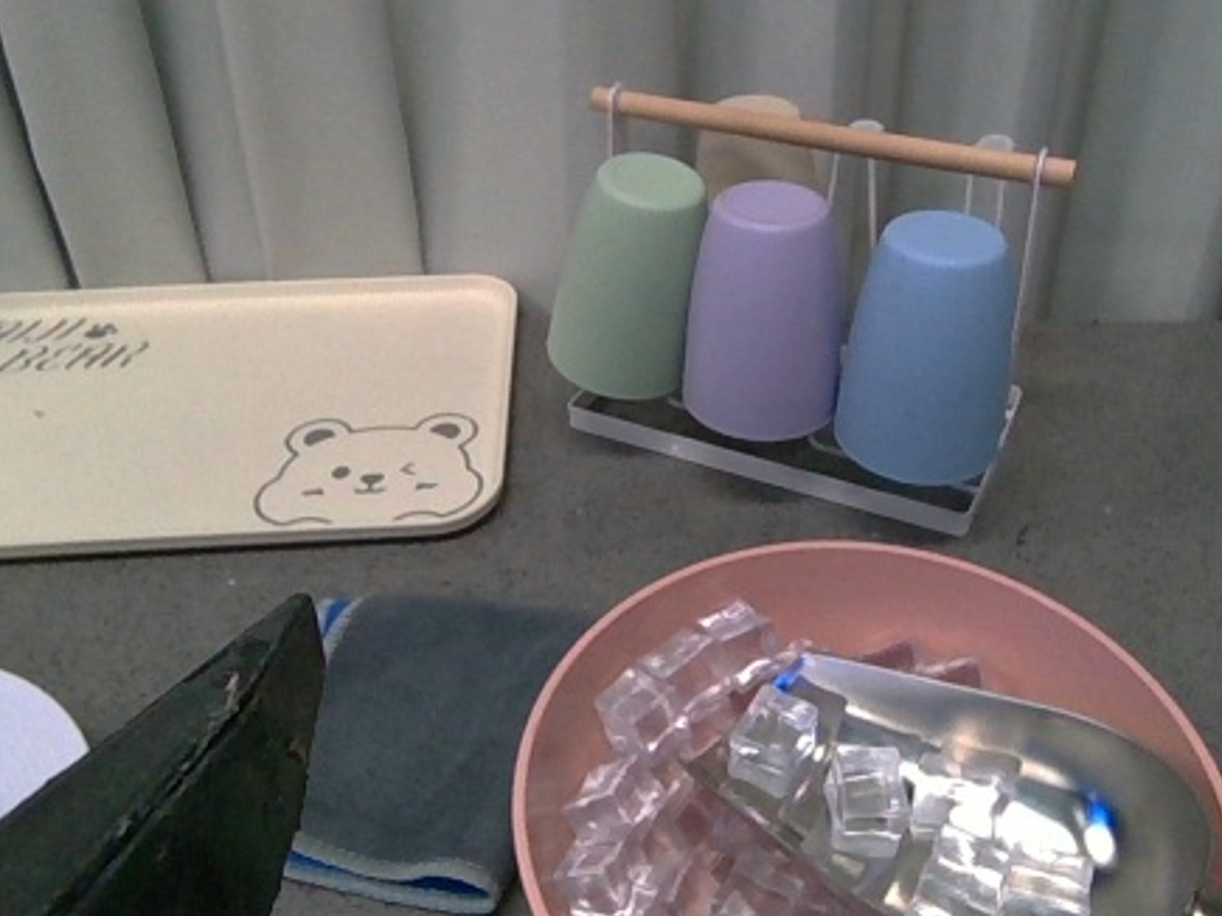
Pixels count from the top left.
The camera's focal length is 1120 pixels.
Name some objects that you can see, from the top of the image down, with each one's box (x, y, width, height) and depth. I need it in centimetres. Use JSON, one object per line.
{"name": "cup drying rack", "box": [567, 84, 509, 453], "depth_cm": 58.0}
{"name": "green cup", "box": [548, 152, 157, 247], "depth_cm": 54.9}
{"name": "purple cup", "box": [683, 180, 160, 261], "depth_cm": 50.5}
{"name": "blue cup", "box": [834, 211, 183, 275], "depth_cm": 48.5}
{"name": "dark gray cloth", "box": [287, 596, 303, 320], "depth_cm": 44.5}
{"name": "clear ice cube", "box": [596, 666, 84, 95], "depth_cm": 36.4}
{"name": "clear ice cube", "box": [728, 686, 92, 112], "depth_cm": 34.7}
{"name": "clear ice cube", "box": [823, 745, 87, 115], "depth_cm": 32.7}
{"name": "clear ice cube", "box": [562, 759, 104, 81], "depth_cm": 35.0}

